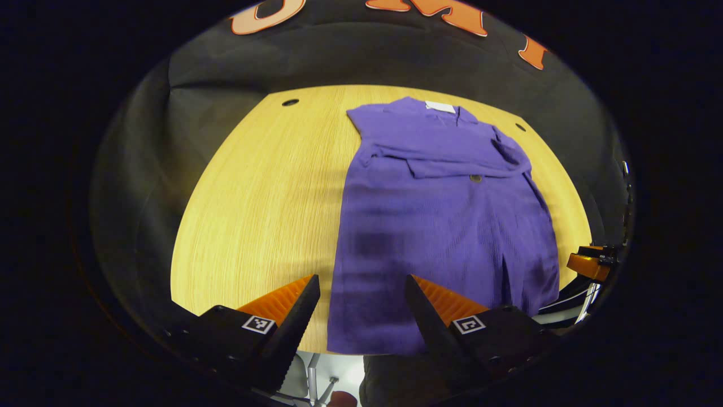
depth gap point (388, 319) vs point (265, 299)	0.078 m
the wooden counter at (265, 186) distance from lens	0.275 m
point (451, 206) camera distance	0.247 m
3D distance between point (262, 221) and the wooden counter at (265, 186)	0.074 m
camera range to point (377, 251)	0.216 m
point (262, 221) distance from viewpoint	0.241 m
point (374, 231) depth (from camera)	0.229 m
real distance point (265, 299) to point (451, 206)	0.261 m
